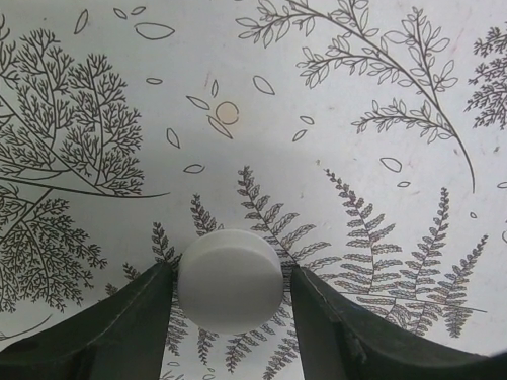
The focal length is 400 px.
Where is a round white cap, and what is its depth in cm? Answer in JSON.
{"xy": [230, 276], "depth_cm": 13.9}
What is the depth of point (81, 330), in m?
0.08
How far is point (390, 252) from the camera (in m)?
0.15
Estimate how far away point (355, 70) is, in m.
0.12
